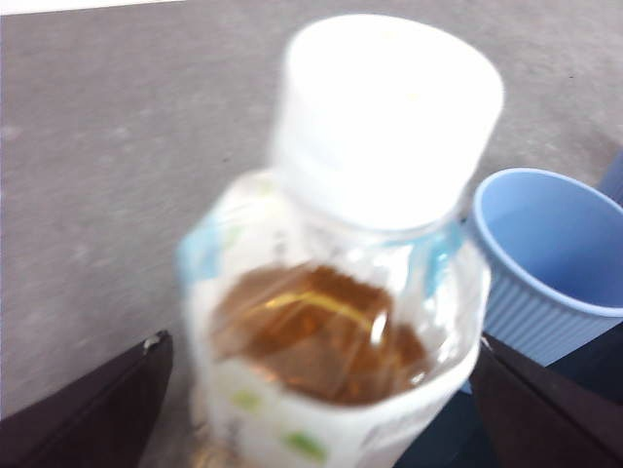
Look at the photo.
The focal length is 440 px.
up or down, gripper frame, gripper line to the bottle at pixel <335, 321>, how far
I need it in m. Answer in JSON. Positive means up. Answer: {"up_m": 0.029}
